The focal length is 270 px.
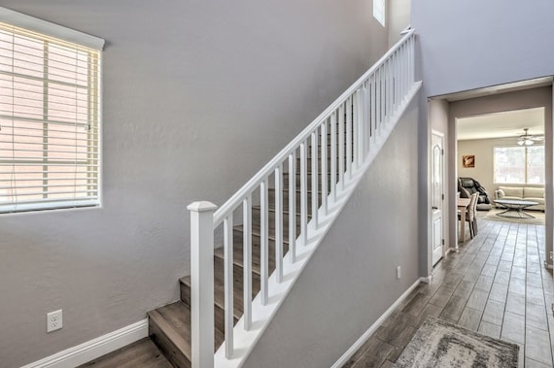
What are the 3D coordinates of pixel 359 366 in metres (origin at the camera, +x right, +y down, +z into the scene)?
(0.63, 1.41, 2.13)

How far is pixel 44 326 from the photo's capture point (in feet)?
5.73

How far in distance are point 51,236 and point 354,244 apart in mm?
2180

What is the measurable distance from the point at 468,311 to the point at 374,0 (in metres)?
5.70

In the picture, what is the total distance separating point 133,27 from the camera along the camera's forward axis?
2.06 metres

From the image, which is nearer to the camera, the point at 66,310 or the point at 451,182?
the point at 66,310

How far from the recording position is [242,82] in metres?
2.85

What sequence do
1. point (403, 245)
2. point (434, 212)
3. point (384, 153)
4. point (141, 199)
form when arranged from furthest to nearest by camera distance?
point (434, 212) > point (403, 245) > point (384, 153) > point (141, 199)

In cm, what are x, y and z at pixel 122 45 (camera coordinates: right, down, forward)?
(-118, -107, 201)

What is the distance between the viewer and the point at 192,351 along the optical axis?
1.28 metres

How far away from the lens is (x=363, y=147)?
7.78 ft

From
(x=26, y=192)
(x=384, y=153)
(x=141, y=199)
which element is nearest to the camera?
(x=26, y=192)

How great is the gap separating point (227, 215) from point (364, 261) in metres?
1.51

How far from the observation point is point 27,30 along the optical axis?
163 cm

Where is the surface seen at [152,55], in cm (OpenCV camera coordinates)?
(-103, -106, 216)

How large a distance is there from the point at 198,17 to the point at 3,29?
143cm

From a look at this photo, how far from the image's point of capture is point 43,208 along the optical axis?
173cm

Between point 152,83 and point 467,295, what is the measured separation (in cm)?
406

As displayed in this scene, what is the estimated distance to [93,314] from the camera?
1940 millimetres

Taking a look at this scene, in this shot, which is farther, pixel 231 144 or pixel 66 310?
pixel 231 144

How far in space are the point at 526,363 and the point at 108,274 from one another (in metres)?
3.28

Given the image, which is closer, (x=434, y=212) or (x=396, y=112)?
(x=396, y=112)

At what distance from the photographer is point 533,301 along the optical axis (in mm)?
3146
